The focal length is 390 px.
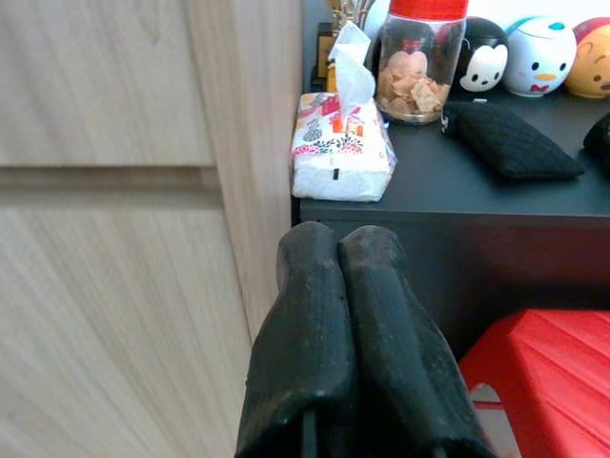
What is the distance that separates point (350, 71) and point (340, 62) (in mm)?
13

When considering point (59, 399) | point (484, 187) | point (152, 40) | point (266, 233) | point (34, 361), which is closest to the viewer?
point (152, 40)

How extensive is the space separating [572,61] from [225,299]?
0.658 metres

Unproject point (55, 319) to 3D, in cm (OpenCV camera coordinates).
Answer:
(-18.4, 7.1, 28.9)

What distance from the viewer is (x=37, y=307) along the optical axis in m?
0.281

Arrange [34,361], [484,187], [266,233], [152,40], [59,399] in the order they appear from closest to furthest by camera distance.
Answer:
[152,40]
[266,233]
[34,361]
[59,399]
[484,187]

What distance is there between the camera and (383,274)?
7.2 cm

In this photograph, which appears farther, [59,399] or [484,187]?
[484,187]

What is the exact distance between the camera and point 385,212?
417mm

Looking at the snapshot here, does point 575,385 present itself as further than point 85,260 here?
Yes

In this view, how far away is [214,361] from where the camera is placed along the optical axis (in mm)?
314

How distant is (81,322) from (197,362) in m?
0.092

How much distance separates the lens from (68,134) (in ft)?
0.609

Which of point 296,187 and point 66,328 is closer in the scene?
point 66,328

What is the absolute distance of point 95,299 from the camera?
269 mm

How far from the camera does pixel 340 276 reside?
7.5 cm

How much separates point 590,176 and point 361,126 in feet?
0.956

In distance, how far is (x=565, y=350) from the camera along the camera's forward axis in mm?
437

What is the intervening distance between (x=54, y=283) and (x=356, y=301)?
0.264m

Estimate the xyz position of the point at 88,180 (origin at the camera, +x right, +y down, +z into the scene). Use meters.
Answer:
(-0.113, -0.023, 0.204)

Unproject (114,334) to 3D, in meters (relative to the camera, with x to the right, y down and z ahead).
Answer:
(-0.145, 0.084, 0.297)

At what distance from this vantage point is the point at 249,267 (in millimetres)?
249

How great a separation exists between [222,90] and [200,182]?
51mm
